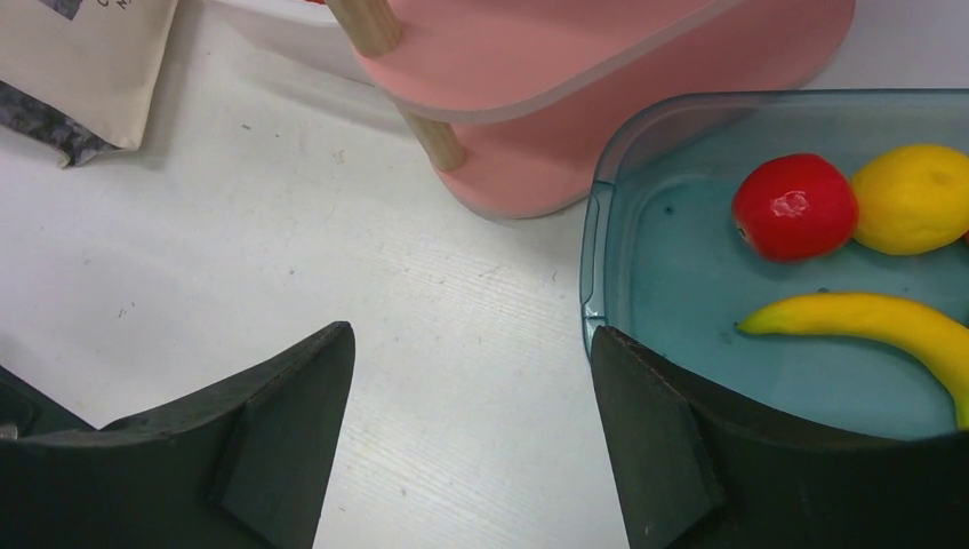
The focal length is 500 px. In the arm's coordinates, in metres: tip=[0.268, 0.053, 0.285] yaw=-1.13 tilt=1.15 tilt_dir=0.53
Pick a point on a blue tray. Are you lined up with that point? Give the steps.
Blue tray: at (594, 217)
Going straight down, the gripper lands at: (544, 384)
Offset right in the picture ≈ 0.047 m
Offset up in the picture ≈ 0.113 m
Picture right, in the arm's axes = (cos(yaw), sin(yaw)) = (cos(-1.13), sin(-1.13)) = (0.427, -0.904)
Picture up, in the arm's axes = (-sin(yaw), cos(yaw)) = (0.904, 0.427)
Move = offset right × picture right + offset up × picture up = 0.047 × (0.427, -0.904) + 0.113 × (0.904, 0.427) = (0.122, 0.006) m
Target = tip + move = (0.268, 0.053) + (0.122, 0.006) = (0.390, 0.059) m
Distance to move = √(0.122² + 0.006²) = 0.122 m
Lined up (within 0.02 m)? 0.122 ≥ 0.02, so no
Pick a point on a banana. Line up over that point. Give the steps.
Banana: at (869, 320)
Going straight down, the gripper lands at: (544, 384)
Offset right in the picture ≈ 0.236 m
Offset up in the picture ≈ 0.038 m
Picture right, in the arm's axes = (cos(yaw), sin(yaw)) = (cos(-1.13), sin(-1.13)) = (0.427, -0.904)
Picture up, in the arm's axes = (-sin(yaw), cos(yaw)) = (0.904, 0.427)
Move = offset right × picture right + offset up × picture up = 0.236 × (0.427, -0.904) + 0.038 × (0.904, 0.427) = (0.135, -0.197) m
Target = tip + move = (0.268, 0.053) + (0.135, -0.197) = (0.403, -0.144) m
Distance to move = √(0.135² + (-0.197)²) = 0.239 m
Lined up to begin with (within 0.02 m)? 0.239 ≥ 0.02, so no
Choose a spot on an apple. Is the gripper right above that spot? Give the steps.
Apple: at (794, 206)
Going straight down, the gripper lands at: (544, 384)
Offset right in the picture ≈ 0.186 m
Offset up in the picture ≈ 0.115 m
Picture right, in the arm's axes = (cos(yaw), sin(yaw)) = (cos(-1.13), sin(-1.13)) = (0.427, -0.904)
Picture up, in the arm's axes = (-sin(yaw), cos(yaw)) = (0.904, 0.427)
Move = offset right × picture right + offset up × picture up = 0.186 × (0.427, -0.904) + 0.115 × (0.904, 0.427) = (0.183, -0.119) m
Target = tip + move = (0.268, 0.053) + (0.183, -0.119) = (0.451, -0.066) m
Distance to move = √(0.183² + (-0.119)²) = 0.218 m
Lined up (within 0.02 m)? 0.218 ≥ 0.02, so no
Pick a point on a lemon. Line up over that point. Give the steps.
Lemon: at (914, 197)
Going straight down, the gripper lands at: (544, 384)
Offset right in the picture ≈ 0.261 m
Offset up in the picture ≈ 0.116 m
Picture right, in the arm's axes = (cos(yaw), sin(yaw)) = (cos(-1.13), sin(-1.13)) = (0.427, -0.904)
Picture up, in the arm's axes = (-sin(yaw), cos(yaw)) = (0.904, 0.427)
Move = offset right × picture right + offset up × picture up = 0.261 × (0.427, -0.904) + 0.116 × (0.904, 0.427) = (0.216, -0.186) m
Target = tip + move = (0.268, 0.053) + (0.216, -0.186) = (0.484, -0.133) m
Distance to move = √(0.216² + (-0.186)²) = 0.285 m
Lined up to begin with (within 0.02 m)? 0.285 ≥ 0.02, so no
